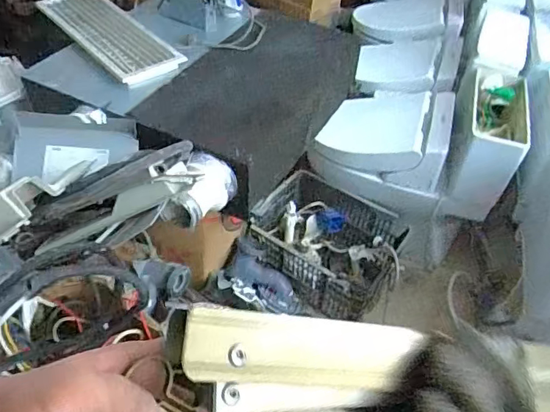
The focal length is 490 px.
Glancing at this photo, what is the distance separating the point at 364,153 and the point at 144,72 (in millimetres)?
791

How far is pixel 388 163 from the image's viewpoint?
5.554 ft

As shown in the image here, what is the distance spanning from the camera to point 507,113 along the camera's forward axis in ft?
5.55

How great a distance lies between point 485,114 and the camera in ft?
5.64

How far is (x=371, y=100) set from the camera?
1948mm

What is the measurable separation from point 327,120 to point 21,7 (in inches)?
55.03

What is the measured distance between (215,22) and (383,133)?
2.517 feet

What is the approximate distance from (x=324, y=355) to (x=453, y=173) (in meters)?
1.43

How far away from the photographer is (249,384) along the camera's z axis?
306 mm

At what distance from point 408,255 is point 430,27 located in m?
1.17

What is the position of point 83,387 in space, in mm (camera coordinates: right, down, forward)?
(-112, 106, 284)

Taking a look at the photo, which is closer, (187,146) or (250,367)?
(250,367)

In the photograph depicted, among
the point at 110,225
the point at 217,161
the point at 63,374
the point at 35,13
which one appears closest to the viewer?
the point at 63,374

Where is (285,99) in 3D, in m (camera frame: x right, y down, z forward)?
(0.036, -0.360, 1.645)

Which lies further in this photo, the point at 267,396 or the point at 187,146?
the point at 187,146

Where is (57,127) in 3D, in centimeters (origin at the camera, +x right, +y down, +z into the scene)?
(-64.0, -23.1, 143.1)

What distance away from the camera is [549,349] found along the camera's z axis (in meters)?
0.43

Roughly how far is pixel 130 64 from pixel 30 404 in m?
1.57

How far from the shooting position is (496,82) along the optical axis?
1760 millimetres

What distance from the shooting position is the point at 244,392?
0.30 meters

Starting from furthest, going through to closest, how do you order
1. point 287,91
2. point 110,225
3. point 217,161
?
point 287,91 > point 217,161 > point 110,225

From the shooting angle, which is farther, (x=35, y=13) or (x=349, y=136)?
(x=35, y=13)

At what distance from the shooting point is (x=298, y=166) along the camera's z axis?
1785mm
